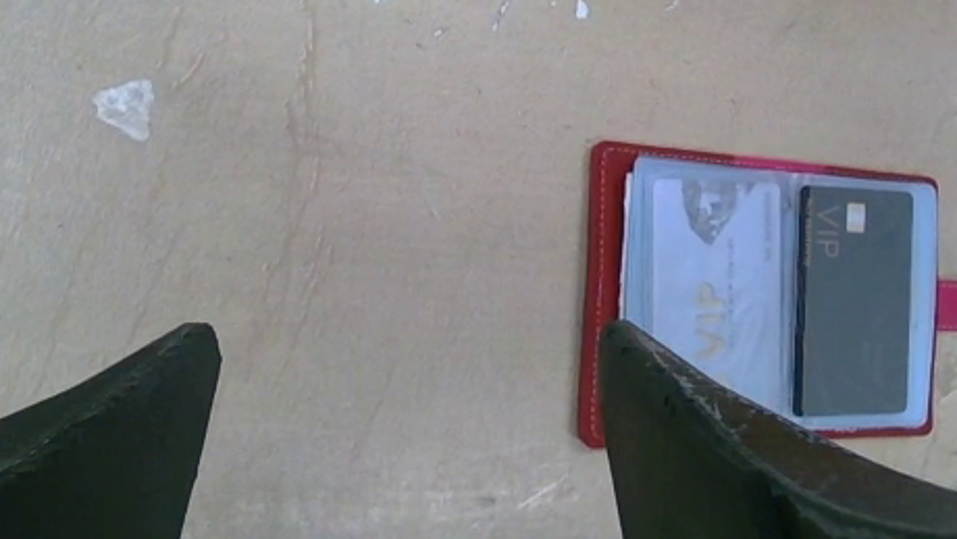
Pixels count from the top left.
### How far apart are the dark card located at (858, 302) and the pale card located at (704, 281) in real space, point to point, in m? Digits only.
0.070

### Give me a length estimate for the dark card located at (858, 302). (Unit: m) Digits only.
0.085

